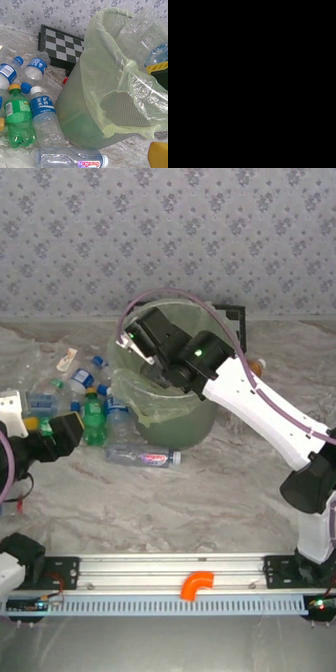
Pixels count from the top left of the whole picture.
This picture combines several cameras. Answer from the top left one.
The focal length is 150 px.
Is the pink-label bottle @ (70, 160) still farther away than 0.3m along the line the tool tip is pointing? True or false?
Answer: false
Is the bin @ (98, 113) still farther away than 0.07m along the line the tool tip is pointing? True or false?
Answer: true
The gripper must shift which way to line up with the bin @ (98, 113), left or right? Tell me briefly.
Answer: I'd say right.
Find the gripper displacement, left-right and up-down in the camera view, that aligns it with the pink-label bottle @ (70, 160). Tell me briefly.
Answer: Move the gripper 0.002m to the right and 0.210m down.
